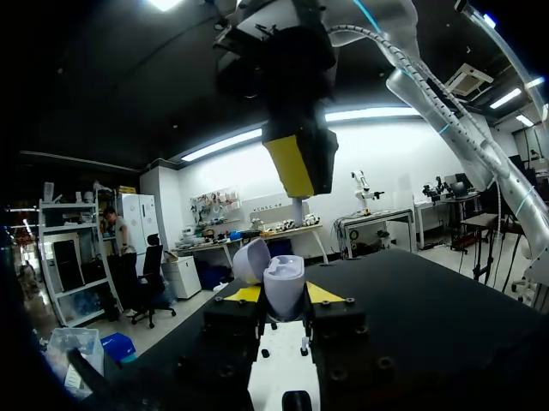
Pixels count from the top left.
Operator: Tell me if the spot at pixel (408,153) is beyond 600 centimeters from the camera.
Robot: No.
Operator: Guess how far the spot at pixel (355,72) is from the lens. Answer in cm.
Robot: 228.8 centimeters.
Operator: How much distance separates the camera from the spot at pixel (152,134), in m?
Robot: 2.734 meters.
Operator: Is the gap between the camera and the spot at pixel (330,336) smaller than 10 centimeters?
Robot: Yes.
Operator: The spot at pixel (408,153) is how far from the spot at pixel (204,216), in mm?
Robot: 4196 millimeters.
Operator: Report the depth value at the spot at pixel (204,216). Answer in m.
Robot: 3.378 meters.
